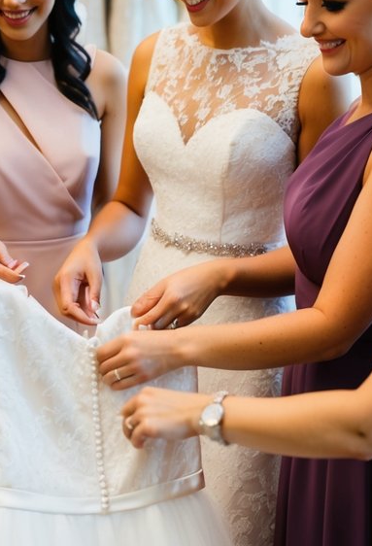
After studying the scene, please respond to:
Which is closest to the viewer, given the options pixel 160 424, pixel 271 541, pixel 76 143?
pixel 160 424

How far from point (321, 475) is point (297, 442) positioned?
423 mm

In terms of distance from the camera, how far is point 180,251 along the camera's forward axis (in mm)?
2108

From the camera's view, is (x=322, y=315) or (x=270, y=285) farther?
(x=270, y=285)

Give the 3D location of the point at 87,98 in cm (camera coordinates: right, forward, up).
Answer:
(-21, 240, 38)

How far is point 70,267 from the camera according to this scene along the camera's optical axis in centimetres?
201

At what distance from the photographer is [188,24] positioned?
7.17ft

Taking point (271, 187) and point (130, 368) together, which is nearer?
point (130, 368)

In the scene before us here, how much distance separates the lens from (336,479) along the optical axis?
1675mm

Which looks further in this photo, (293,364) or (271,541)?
(271,541)

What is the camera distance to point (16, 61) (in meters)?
2.37

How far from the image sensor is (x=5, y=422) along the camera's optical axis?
150 centimetres

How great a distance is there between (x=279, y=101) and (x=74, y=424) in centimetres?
76

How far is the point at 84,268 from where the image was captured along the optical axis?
2.03 meters

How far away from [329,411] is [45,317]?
0.44 metres

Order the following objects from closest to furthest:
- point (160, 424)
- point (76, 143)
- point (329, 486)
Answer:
point (160, 424) → point (329, 486) → point (76, 143)

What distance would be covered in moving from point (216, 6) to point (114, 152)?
0.61 metres

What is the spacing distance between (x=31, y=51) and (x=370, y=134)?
40.8 inches

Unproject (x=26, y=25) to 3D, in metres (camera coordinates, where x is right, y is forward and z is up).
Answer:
(-0.33, 2.27, 0.51)

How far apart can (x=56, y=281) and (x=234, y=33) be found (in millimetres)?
573

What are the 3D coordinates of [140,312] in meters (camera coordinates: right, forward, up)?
(-0.07, 1.69, -0.06)

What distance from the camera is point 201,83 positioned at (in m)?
2.08

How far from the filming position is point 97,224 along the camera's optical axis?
7.39ft
